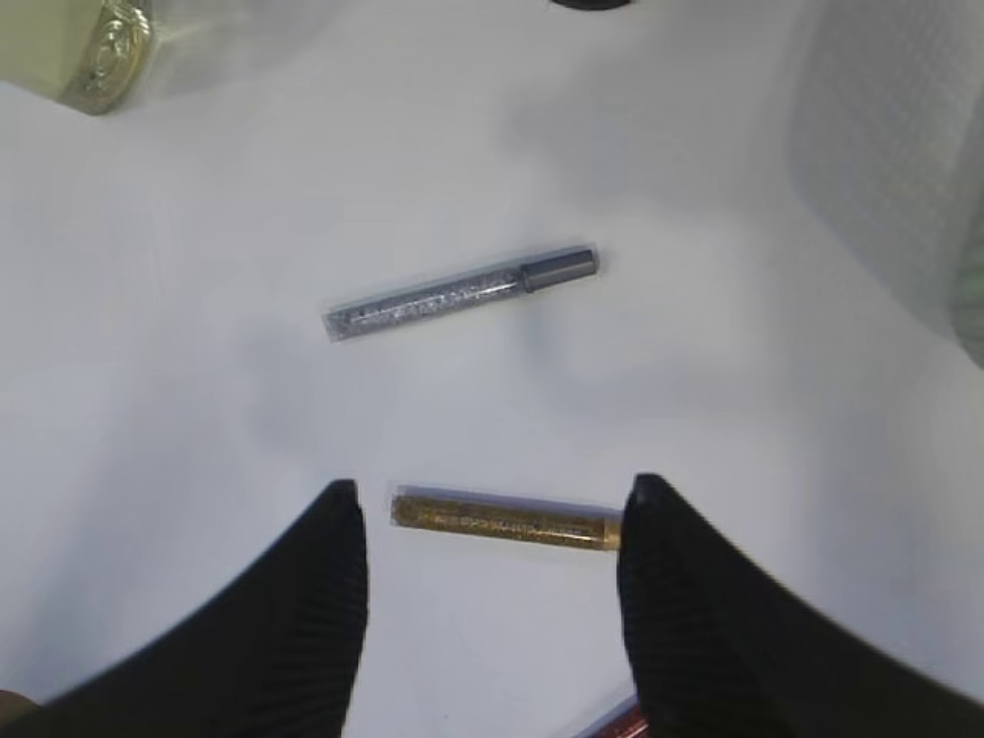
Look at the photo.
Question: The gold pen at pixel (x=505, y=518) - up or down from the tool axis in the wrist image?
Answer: down

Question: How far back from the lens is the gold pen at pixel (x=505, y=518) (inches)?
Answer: 13.4 in

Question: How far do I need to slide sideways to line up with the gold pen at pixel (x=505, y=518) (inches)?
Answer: 0.4 in right

